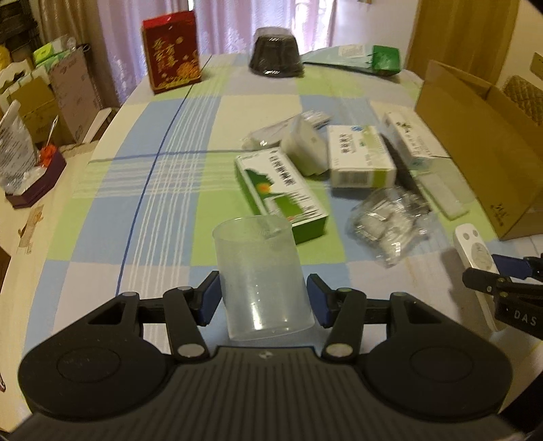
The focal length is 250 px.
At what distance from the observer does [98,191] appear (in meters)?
0.28

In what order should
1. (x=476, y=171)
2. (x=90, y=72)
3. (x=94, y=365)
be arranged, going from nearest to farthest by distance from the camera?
(x=94, y=365)
(x=476, y=171)
(x=90, y=72)

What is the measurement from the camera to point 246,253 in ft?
0.47

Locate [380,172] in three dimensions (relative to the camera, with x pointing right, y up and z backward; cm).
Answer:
(11.9, 4.7, -24.3)

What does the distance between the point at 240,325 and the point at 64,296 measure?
0.20 m

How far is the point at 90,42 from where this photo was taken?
98.2 centimetres

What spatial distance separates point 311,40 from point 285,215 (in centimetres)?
143.1

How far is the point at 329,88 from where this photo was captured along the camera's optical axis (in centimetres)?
46.4

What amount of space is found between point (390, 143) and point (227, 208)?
10.13 inches

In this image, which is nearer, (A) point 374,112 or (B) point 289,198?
(B) point 289,198

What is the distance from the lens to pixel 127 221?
25.3 centimetres

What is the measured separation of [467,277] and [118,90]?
1.81 m

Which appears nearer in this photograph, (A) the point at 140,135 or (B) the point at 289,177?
(B) the point at 289,177

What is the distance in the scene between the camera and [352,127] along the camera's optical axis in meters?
0.32

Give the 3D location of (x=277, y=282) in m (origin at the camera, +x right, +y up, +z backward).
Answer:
(0.006, -0.036, -0.137)

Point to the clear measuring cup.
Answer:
(261,275)

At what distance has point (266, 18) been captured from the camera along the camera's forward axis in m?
1.11

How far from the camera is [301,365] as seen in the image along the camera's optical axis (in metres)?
0.06
